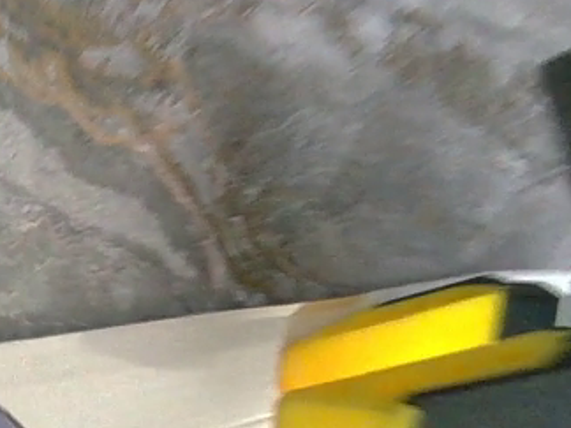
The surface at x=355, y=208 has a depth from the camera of 22.4cm.
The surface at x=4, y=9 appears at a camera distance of 15.3cm.
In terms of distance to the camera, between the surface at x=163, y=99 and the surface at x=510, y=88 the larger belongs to the surface at x=510, y=88.
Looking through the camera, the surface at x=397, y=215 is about 23.7cm away.
